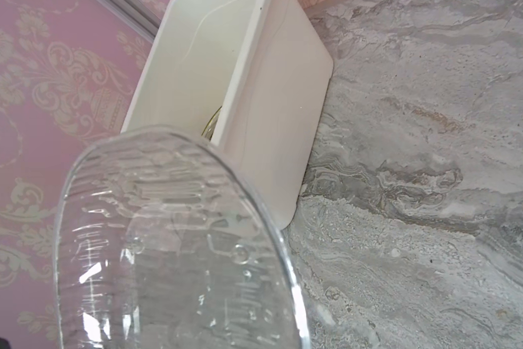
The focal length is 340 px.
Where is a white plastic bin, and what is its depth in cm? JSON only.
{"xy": [227, 52], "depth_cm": 59.7}
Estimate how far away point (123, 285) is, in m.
0.141
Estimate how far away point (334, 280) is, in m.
0.436
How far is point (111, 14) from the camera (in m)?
0.713
